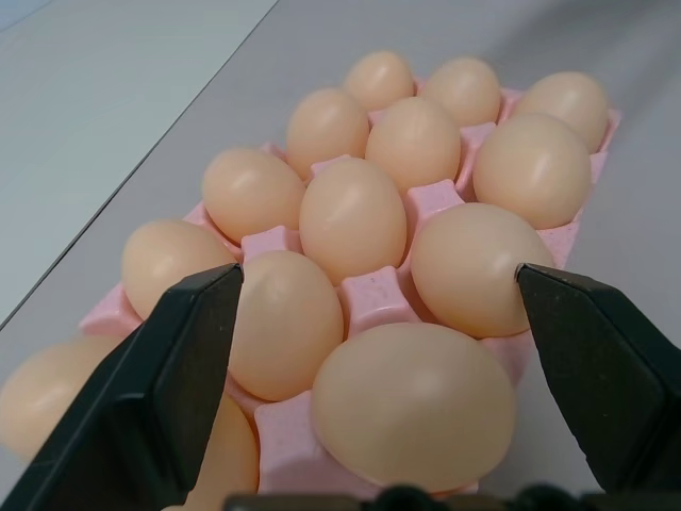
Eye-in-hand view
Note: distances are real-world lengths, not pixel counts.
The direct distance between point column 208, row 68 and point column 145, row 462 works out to 34 cm.
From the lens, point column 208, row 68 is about 34 cm away.
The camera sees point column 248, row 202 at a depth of 15 cm.
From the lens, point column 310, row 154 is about 18 cm away.
